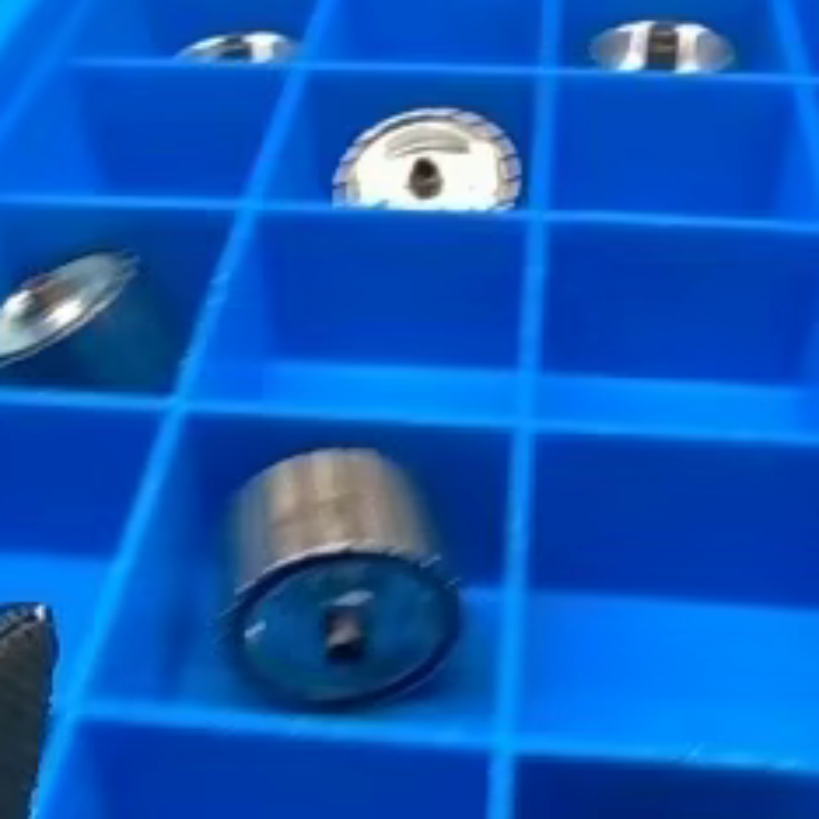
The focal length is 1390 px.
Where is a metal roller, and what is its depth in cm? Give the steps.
Location: (348, 600)
Opposite edges: (236, 577), (449, 577)
Apparent size = 449 - 236 = 213 px
Physical size ≈ 3.1 cm
Distance = focal length × physical size / apparent size = 1390 × 3.1 / 213 = 20.2 cm
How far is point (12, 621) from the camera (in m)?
0.096
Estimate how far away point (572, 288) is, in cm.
25.5
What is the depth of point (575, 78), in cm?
29.0
